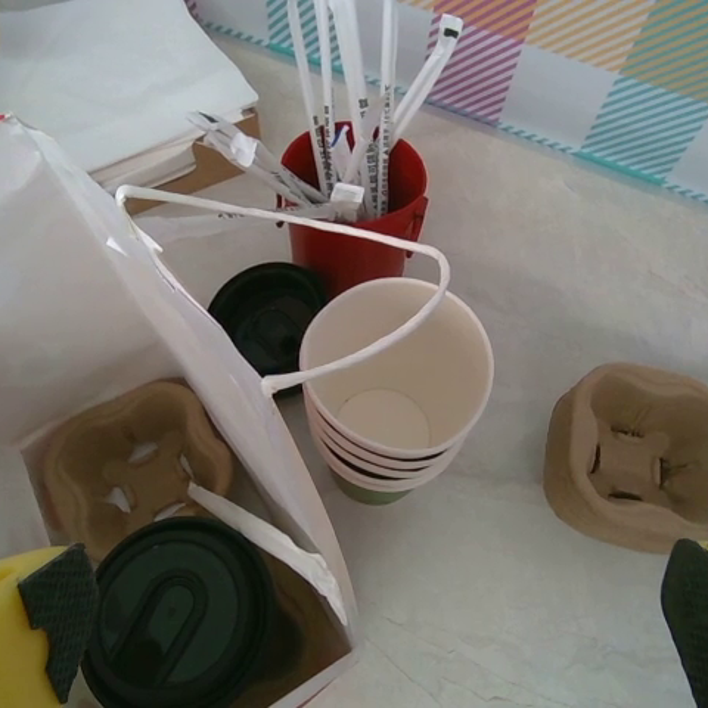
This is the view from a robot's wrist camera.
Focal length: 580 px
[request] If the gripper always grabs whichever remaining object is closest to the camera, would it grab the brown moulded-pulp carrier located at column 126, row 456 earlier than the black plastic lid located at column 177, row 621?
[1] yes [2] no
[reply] 2
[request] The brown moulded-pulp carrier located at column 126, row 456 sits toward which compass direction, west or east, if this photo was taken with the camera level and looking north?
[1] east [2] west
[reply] 2
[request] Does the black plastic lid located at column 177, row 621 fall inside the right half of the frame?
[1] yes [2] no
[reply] 2
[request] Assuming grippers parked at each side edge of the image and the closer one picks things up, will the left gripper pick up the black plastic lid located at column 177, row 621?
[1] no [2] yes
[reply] 2
